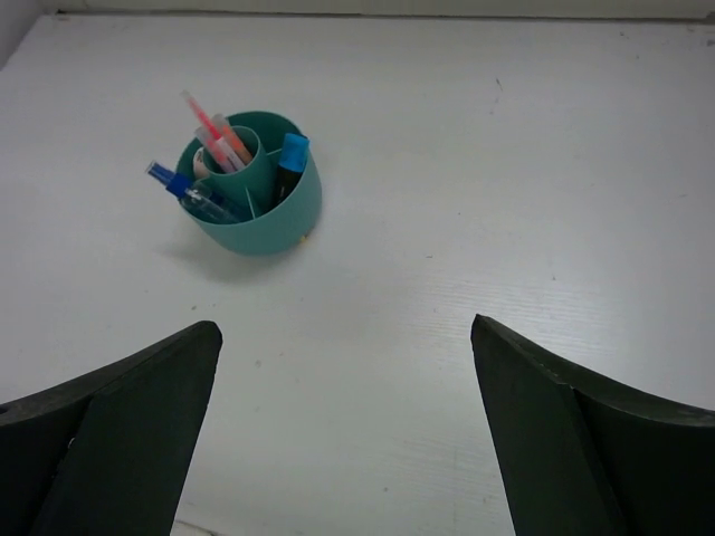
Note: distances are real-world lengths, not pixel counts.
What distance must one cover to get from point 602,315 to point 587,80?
31.2cm

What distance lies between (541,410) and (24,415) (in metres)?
0.10

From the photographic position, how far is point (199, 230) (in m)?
0.55

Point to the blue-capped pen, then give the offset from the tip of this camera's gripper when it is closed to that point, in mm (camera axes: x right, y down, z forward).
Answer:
(179, 188), offset (-177, -103, 294)

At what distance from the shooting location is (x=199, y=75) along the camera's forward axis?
0.66m

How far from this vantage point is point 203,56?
2.226 ft

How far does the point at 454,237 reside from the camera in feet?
1.61

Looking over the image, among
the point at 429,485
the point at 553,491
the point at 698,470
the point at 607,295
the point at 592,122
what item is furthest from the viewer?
the point at 592,122

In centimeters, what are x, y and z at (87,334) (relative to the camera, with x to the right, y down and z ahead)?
(-31.7, 7.4, 50.9)

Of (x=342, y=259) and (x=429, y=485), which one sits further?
(x=342, y=259)

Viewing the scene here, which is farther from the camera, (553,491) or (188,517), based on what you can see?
(188,517)

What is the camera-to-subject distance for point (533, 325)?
17.32 inches

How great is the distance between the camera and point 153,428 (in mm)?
102

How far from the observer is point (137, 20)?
29.14 inches

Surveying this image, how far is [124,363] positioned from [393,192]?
0.45 metres

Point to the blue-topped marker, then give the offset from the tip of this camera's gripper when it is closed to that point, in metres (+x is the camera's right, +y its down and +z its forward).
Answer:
(293,155), offset (-0.061, -0.134, 0.289)

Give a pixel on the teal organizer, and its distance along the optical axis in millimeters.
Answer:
[264, 231], 456 millimeters

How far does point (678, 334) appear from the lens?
416 mm

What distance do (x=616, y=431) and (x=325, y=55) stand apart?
67.2 cm

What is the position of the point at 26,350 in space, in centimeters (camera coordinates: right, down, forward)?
(-39.2, 9.3, 51.3)

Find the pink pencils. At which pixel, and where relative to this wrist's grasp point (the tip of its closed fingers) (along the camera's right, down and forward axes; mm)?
(208, 123), offset (-149, -170, 299)
